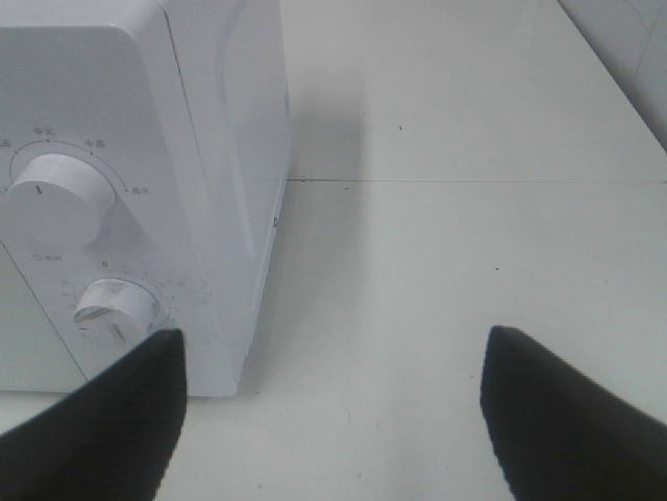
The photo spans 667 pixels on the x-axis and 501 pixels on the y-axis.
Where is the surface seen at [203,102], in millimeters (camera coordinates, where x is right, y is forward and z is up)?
(-61, 248, 60)

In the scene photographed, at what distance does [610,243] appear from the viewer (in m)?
0.456

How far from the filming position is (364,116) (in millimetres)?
630

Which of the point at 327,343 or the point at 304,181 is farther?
the point at 304,181

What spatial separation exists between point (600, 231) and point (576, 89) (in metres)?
0.276

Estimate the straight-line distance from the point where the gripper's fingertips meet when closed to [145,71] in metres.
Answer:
0.130

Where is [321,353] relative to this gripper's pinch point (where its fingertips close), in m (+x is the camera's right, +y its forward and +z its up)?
(-0.009, 0.257, -0.058)

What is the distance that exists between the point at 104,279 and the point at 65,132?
0.084 m

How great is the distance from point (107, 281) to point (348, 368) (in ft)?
0.585

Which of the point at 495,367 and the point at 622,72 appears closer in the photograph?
the point at 495,367

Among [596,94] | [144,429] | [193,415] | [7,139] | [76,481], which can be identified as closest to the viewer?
[76,481]

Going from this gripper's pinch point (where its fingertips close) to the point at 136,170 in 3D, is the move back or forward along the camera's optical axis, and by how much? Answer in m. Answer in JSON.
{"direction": "forward", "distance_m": 0.095}

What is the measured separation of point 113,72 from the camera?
0.620 ft

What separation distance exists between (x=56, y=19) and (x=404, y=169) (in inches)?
15.83

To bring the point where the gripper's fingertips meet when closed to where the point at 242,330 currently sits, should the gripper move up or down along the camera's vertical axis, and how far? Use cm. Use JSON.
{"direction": "down", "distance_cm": 3.3}

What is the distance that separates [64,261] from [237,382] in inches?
5.13

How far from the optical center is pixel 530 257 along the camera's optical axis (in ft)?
1.463

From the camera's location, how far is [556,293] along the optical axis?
1.361ft

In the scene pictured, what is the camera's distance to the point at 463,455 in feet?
1.047

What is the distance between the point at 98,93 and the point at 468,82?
57.9 centimetres

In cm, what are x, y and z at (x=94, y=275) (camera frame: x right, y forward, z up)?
(-11.8, 25.9, -2.2)

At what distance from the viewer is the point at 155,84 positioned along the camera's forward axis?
195 millimetres

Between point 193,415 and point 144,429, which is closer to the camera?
point 144,429

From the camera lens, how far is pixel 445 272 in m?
0.434

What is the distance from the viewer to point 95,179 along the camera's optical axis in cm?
21.4

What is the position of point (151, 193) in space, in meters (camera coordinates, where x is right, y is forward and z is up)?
(-0.077, 0.223, 0.016)

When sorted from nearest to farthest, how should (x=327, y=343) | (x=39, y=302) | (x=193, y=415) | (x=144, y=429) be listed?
(x=144, y=429) < (x=39, y=302) < (x=193, y=415) < (x=327, y=343)
